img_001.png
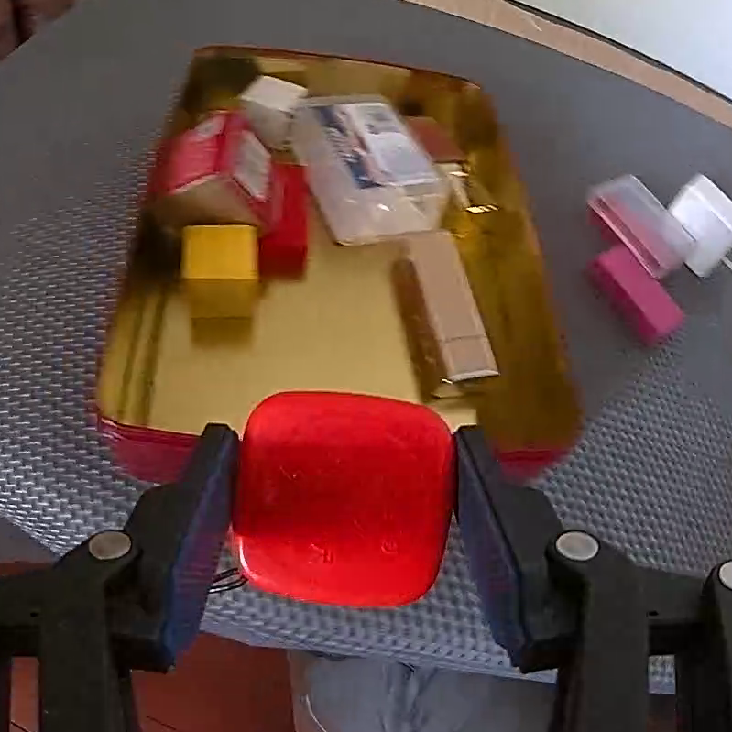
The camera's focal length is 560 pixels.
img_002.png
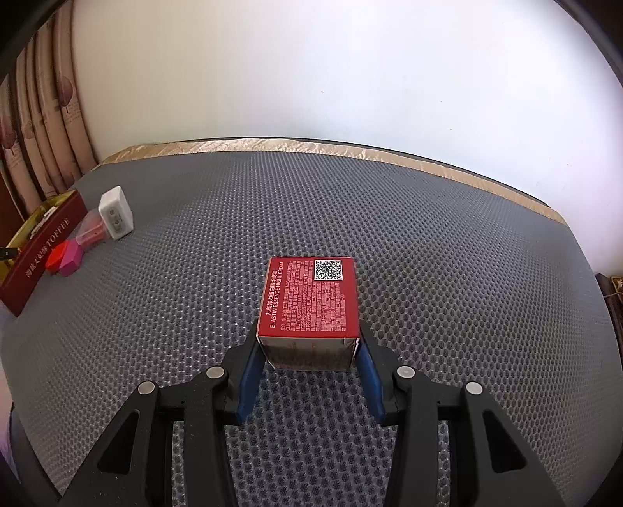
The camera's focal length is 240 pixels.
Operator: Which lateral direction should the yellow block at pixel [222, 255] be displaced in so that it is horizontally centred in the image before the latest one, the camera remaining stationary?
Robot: right
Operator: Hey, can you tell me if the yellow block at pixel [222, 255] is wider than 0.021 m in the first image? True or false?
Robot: True
